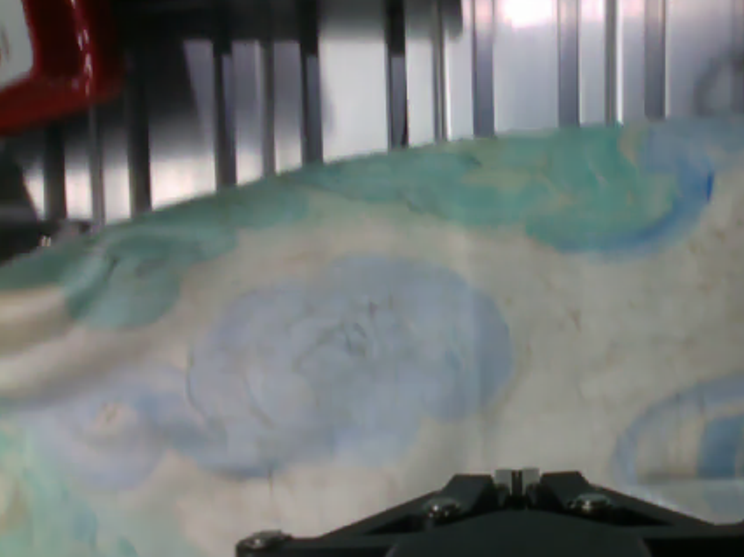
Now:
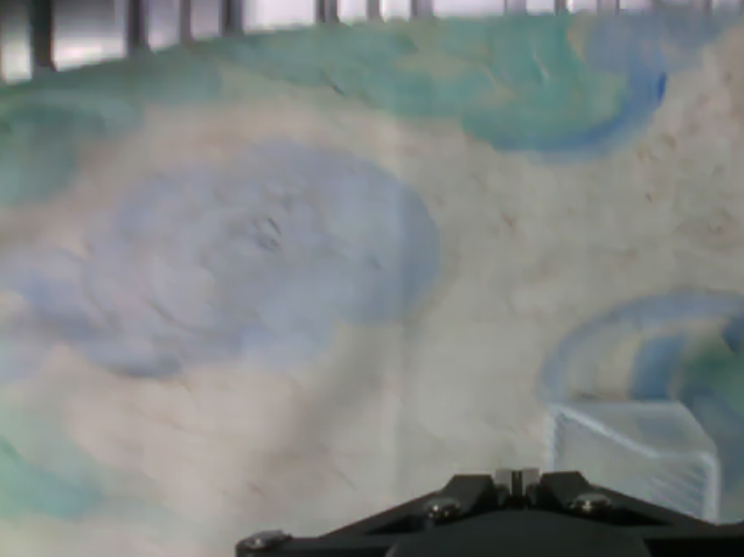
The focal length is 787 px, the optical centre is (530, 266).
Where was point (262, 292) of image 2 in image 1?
[351, 394]
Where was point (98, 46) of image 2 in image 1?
[192, 185]
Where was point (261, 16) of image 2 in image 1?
[339, 148]
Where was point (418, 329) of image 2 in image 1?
[495, 420]
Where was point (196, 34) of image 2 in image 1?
[280, 168]
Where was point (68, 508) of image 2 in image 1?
out of view
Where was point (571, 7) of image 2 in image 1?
[621, 120]
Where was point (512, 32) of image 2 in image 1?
[568, 144]
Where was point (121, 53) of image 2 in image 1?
[213, 190]
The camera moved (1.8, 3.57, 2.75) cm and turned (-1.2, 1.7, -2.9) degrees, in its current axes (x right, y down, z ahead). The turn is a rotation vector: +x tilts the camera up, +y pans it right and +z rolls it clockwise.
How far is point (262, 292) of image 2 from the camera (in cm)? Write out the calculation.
In image 1: (351, 394)
Lens distortion: small
Without the rotation = (351, 394) rotated by (1.2, -1.7, 2.9) degrees = (321, 368)
Shift in y = 368 − 292 = 76 px
Pixels from centre = 368 − 266 = 102 px
Depth = (focal length × move down − pixels from centre × move ahead) ÷ shift = (787 × 3.57 − 102 × 2.75) ÷ 76 = (2809.59 − 280.5) ÷ 76 = 2529.09 ÷ 76 = 33.3 cm
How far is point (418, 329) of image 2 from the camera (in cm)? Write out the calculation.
In image 1: (495, 420)
Lens distortion: small
Without the rotation = (495, 420) rotated by (1.2, -1.7, 2.9) degrees = (464, 401)
Shift in y = 401 − 329 = 72 px
Pixels from centre = 401 − 266 = 135 px
Depth = (focal length × move down − pixels from centre × move ahead) ÷ shift = (787 × 3.57 − 135 × 2.75) ÷ 72 = (2809.59 − 371.25) ÷ 72 = 2438.34 ÷ 72 = 33.9 cm
